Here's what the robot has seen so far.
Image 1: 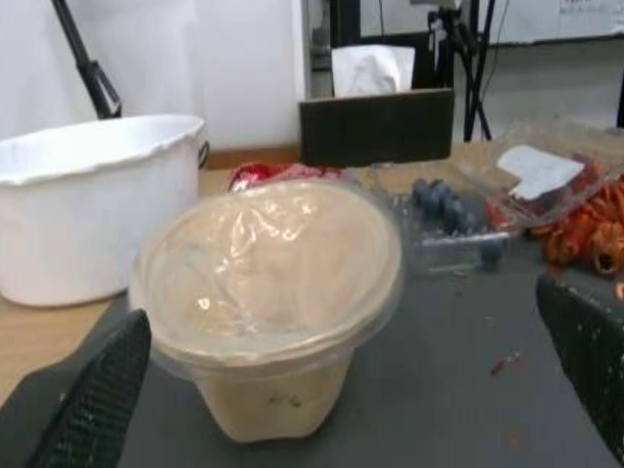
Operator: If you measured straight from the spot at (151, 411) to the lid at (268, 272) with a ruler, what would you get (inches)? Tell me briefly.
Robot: Close to 4 inches.
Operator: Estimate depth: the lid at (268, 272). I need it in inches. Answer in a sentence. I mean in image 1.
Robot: Its depth is about 12 inches.
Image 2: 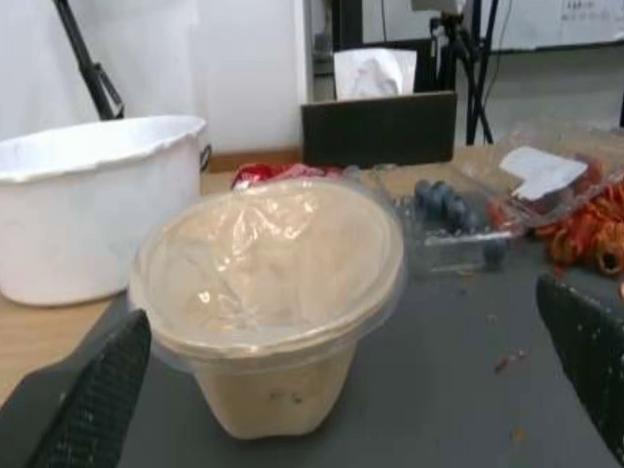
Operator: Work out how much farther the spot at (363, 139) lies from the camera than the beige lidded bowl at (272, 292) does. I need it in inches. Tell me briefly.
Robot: 16 inches, approximately.
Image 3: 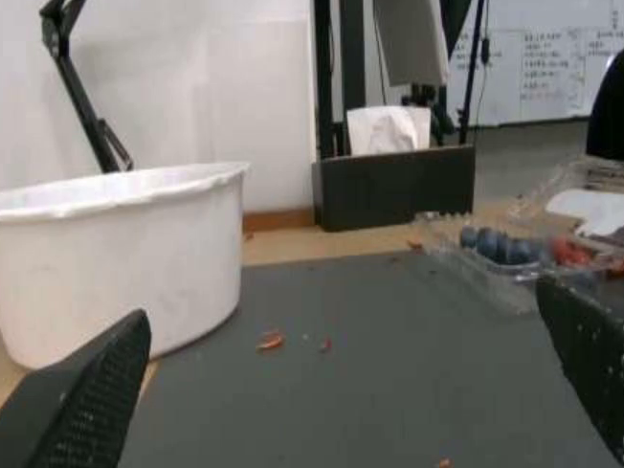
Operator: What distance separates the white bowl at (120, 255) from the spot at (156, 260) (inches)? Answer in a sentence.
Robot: They're about 1 inch apart.
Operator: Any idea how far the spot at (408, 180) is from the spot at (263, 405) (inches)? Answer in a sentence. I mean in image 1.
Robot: My estimate is 18 inches.
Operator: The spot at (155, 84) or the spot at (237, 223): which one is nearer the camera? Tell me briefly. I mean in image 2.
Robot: Going with the spot at (237, 223).
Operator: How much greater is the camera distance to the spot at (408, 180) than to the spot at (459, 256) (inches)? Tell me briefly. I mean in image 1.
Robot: 10 inches more distance.
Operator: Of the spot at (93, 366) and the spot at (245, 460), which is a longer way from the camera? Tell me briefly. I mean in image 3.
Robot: the spot at (245, 460)
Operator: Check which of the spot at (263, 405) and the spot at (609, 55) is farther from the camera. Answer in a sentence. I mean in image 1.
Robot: I think the spot at (609, 55).
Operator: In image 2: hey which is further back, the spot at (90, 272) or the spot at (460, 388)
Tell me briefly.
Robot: Looks like the spot at (90, 272).
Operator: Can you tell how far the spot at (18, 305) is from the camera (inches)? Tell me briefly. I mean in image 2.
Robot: Looks like 15 inches.
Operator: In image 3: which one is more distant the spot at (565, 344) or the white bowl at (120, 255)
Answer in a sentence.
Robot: The white bowl at (120, 255) is further.
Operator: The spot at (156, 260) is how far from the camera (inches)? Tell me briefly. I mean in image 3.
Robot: About 12 inches from the camera.
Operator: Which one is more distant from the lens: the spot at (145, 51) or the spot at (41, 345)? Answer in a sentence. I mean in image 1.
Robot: The spot at (145, 51) is the farther one.
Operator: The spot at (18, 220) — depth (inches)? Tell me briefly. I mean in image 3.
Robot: 11 inches or so.
